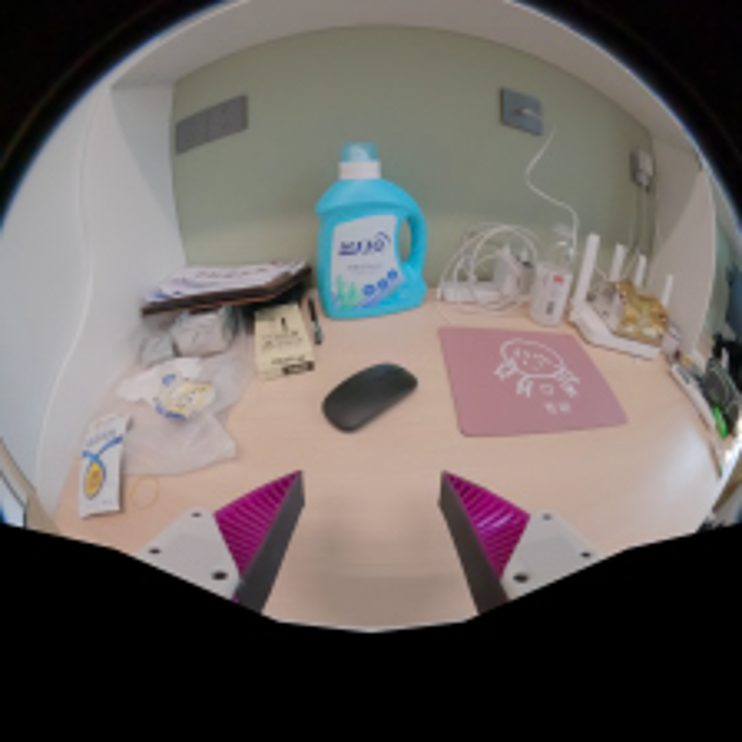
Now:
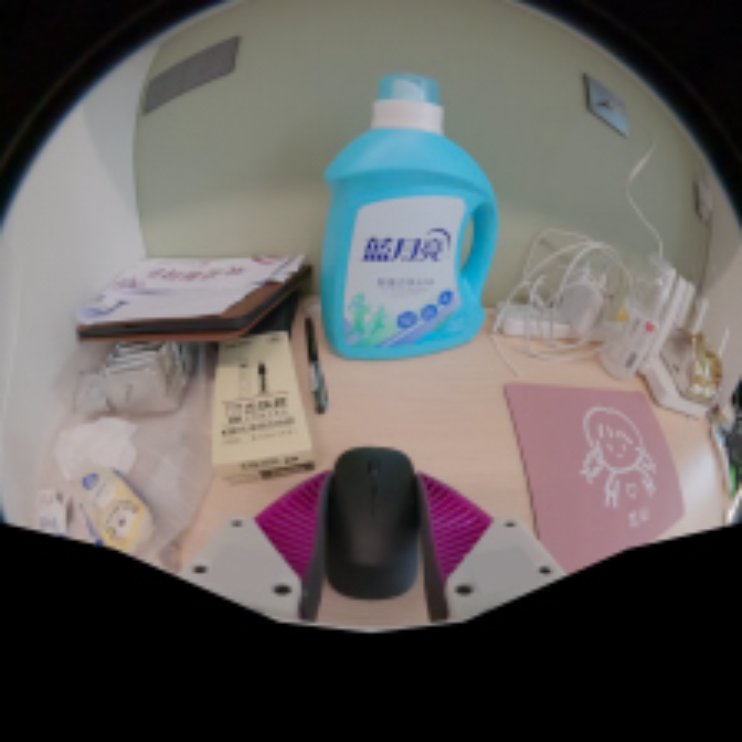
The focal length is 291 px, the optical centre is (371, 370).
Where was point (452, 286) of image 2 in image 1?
[395, 267]
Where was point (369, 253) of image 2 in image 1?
[341, 250]
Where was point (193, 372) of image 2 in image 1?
[236, 332]
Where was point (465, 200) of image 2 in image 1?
[396, 214]
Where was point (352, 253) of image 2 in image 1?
[333, 252]
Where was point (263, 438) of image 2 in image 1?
[285, 348]
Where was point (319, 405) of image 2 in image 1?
[318, 340]
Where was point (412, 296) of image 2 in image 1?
[370, 274]
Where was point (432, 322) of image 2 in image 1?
[385, 291]
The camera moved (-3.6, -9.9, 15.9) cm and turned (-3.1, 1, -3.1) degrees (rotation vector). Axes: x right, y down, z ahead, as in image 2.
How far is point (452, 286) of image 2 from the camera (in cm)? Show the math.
Same point in image 1: (395, 267)
Lens distortion: small
Without the rotation = (395, 267) rotated by (3.1, -1, 3.1) degrees = (396, 250)
Shift in x = 396 - 452 = -56 px
Pixels from centre = 396 - 371 = 25 px
Depth = (focal length * move right - pixels from centre * move ahead) / shift = (291 * (-3.6) - 25 * 15.9) / (-56) = (-1047.6 - 397.5) / (-56) = -1445.1 / (-56) = 25.8 cm
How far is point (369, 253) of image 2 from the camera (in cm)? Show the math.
Same point in image 1: (341, 250)
Lens distortion: too large to triangulate
Estimated depth ~ 21.8 cm
